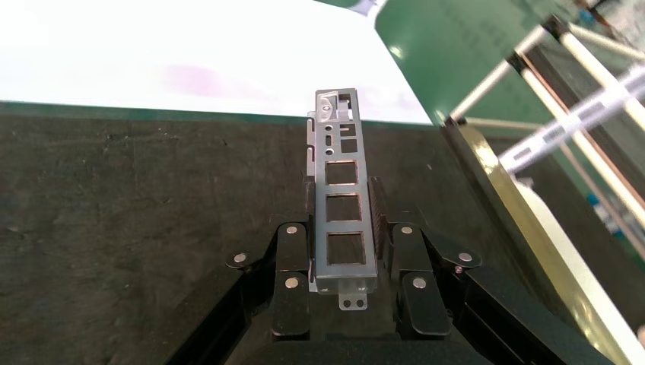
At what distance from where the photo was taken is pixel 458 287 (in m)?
0.106

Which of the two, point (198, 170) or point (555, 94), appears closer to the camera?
point (198, 170)

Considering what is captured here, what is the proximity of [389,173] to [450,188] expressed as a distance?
74 millimetres

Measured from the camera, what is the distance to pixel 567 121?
0.425 m

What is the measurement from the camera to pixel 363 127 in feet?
1.088

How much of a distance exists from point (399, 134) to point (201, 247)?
0.231 m

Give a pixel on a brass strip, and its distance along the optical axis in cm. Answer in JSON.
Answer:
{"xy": [525, 221], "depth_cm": 33.3}

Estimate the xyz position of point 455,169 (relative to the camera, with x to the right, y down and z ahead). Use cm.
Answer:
(14.4, -1.8, 35.7)

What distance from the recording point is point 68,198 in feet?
0.612

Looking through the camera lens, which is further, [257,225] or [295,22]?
[295,22]

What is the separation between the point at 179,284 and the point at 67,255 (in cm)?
5.8

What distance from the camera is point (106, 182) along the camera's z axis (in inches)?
7.86

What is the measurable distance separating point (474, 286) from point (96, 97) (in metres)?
0.377

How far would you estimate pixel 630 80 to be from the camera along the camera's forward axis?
0.383m

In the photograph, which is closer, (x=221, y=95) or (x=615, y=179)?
(x=221, y=95)

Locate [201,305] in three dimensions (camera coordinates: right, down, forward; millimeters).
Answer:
(-33, 32, 88)

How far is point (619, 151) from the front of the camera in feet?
2.300

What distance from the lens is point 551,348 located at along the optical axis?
0.242 feet
